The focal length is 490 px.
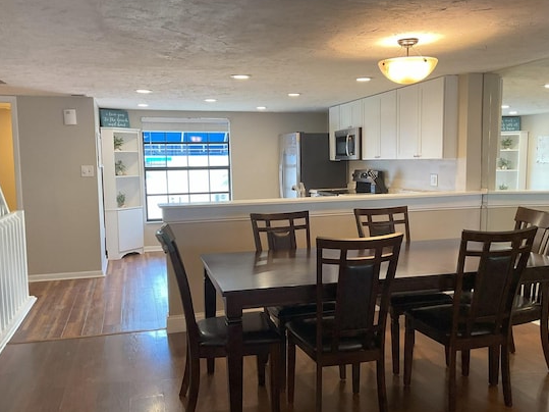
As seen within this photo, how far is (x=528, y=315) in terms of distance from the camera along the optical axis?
2.71 m

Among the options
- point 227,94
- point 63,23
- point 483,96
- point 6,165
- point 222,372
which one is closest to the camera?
point 63,23

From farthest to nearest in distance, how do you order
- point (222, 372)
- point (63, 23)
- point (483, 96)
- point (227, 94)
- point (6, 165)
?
point (6, 165) → point (227, 94) → point (483, 96) → point (222, 372) → point (63, 23)

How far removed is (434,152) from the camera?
4467mm

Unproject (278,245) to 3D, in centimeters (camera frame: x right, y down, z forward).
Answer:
(3, 27, 343)

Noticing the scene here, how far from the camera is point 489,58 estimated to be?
3579mm

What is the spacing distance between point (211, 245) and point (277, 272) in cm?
137

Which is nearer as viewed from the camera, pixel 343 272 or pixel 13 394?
pixel 343 272

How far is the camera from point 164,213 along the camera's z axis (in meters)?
3.75

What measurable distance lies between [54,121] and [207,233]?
9.38ft

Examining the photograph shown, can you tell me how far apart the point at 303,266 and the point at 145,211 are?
5222 millimetres

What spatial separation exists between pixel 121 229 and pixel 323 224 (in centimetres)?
385

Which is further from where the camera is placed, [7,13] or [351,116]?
[351,116]

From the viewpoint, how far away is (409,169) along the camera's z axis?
18.4 ft

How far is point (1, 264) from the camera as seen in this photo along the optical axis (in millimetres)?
3719

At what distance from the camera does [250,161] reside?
7.72 m

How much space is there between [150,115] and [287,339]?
17.5 ft

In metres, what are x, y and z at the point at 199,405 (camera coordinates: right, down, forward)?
(-0.41, 1.09, 2.68)

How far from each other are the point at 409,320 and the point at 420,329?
0.29ft

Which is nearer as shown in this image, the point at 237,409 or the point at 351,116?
the point at 237,409

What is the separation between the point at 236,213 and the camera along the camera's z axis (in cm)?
385

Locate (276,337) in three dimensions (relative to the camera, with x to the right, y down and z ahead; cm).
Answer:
(1, 66, 247)

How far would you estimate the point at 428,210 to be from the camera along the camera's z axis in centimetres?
427
